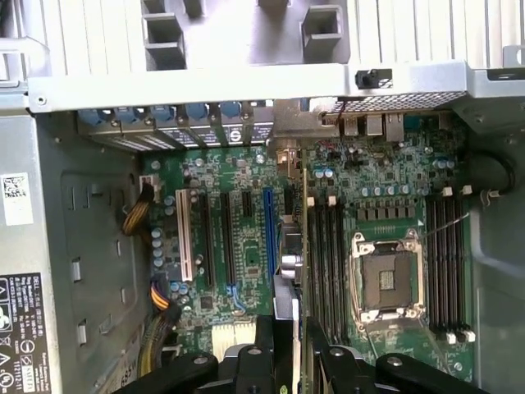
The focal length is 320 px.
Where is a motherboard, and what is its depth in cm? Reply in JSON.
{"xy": [380, 203], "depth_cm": 32.1}
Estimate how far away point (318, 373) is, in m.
0.095
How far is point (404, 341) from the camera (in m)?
0.327
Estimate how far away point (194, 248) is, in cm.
31.3
